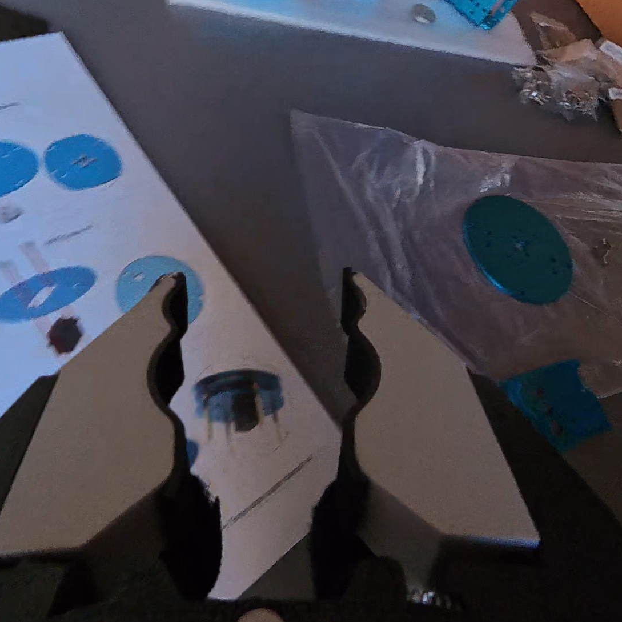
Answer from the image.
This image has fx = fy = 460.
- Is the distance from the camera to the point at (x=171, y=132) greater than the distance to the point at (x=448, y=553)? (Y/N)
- Y
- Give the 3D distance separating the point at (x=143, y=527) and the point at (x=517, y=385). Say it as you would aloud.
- twenty-three centimetres
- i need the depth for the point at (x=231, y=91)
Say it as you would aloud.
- twenty-eight centimetres
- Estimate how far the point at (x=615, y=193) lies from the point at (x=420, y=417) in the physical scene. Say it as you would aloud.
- thirty-eight centimetres
